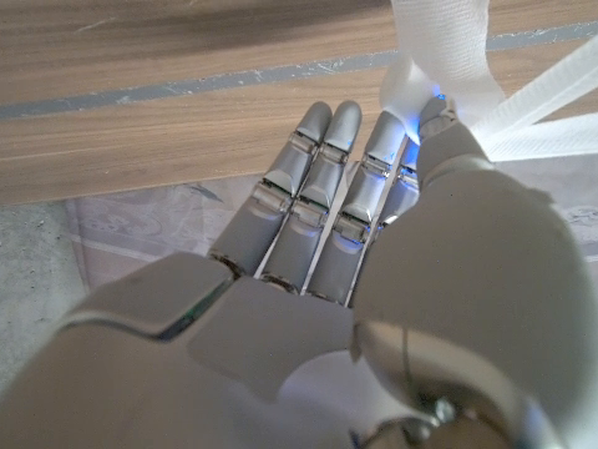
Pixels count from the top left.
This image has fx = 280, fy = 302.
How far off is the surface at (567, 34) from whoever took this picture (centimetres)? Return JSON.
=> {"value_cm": 20.4}
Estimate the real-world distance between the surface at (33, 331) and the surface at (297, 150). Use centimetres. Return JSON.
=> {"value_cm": 66.2}
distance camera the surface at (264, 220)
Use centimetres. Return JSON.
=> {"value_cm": 10.3}
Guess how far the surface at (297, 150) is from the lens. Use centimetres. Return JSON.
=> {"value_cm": 11.7}
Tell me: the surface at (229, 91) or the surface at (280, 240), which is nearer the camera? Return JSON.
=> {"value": "surface at (280, 240)"}
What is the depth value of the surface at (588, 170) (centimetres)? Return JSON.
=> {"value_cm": 42.0}
